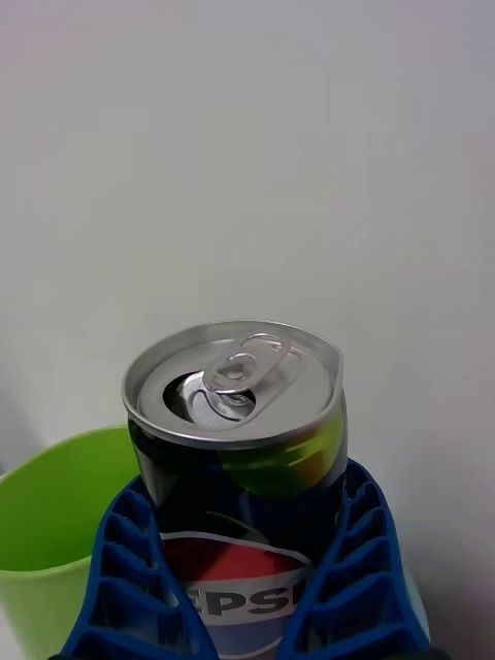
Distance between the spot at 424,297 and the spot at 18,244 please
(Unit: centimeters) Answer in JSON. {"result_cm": 47.8}
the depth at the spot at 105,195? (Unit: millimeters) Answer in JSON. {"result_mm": 344}
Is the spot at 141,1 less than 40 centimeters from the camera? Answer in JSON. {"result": true}
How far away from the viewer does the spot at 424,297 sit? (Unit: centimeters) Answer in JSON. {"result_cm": 20.1}
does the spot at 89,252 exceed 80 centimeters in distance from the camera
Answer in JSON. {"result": false}
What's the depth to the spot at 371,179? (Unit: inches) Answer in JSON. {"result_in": 7.9}
